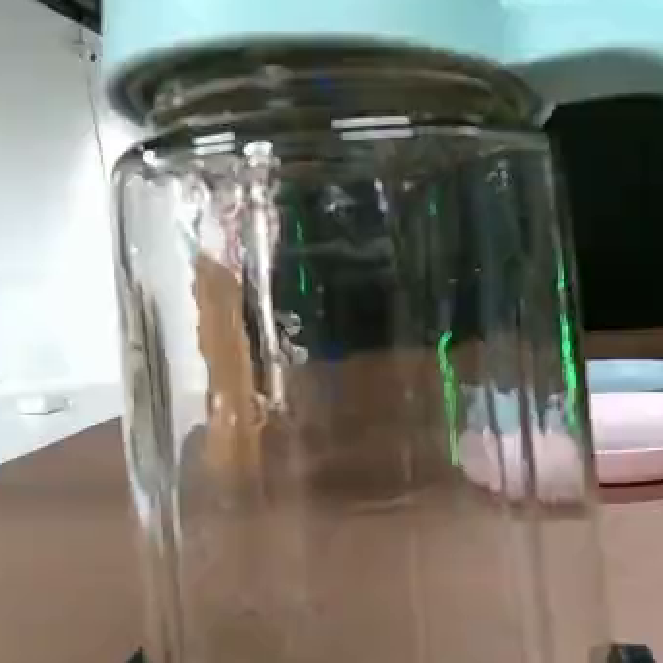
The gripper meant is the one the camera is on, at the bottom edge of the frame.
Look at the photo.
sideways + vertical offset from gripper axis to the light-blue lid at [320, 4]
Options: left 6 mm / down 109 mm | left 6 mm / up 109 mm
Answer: left 6 mm / up 109 mm
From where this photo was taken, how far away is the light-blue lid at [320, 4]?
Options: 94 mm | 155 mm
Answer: 94 mm
